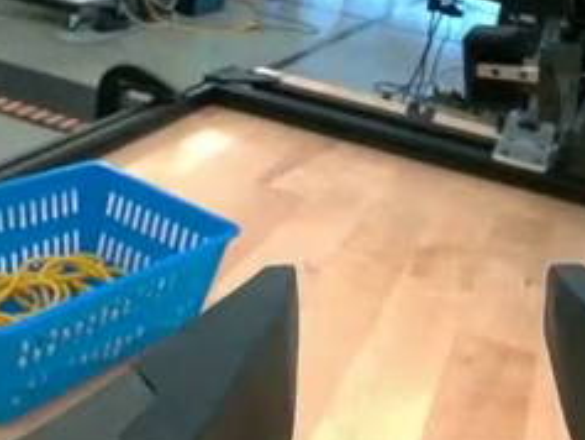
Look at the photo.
distance the surface at (18, 63) to the surface at (354, 110) (cm): 316
distance the surface at (376, 337) to the surface at (312, 3) (cm): 502
distance the surface at (132, 295) to the surface at (457, 384) (cm): 18
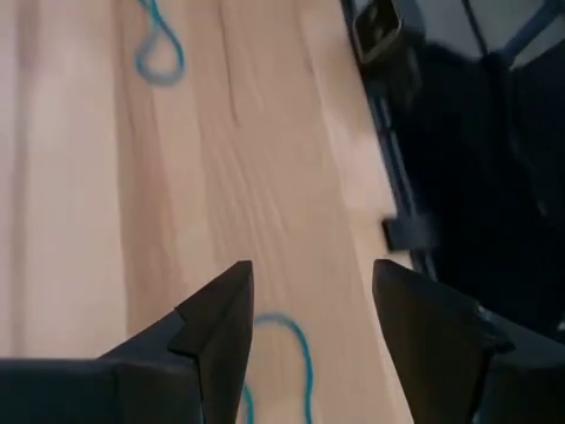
distance the surface at (484, 282) to the surface at (383, 356) (cm): 44
distance the surface at (478, 214) to the surface at (145, 137) (cm): 55
distance the surface at (357, 214) to the surface at (336, 145) (cm): 5
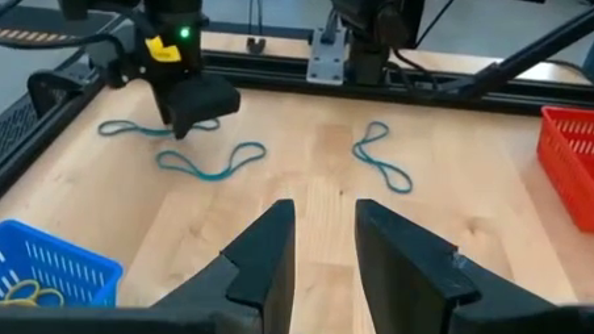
distance the surface at (302, 75) to the surface at (494, 71) (cm): 25
distance the surface at (465, 12) to the surface at (121, 237) (cm): 332
distance the surface at (28, 36) to the surface at (552, 208) (cm): 306
